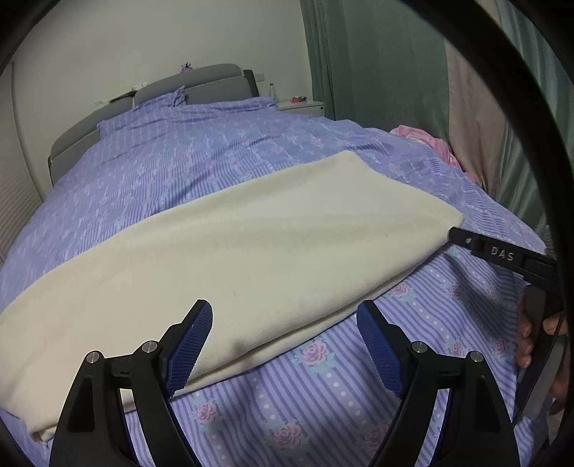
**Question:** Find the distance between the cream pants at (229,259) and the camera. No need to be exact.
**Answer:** approx. 23 cm

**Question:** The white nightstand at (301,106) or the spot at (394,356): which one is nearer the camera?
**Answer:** the spot at (394,356)

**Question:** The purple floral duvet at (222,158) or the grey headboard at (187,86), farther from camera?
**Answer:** the grey headboard

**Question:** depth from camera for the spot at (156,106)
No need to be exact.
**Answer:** approx. 104 cm

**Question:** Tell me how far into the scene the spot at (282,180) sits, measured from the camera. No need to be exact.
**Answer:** approx. 34 cm

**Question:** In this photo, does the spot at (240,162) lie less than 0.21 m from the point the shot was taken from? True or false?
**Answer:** false

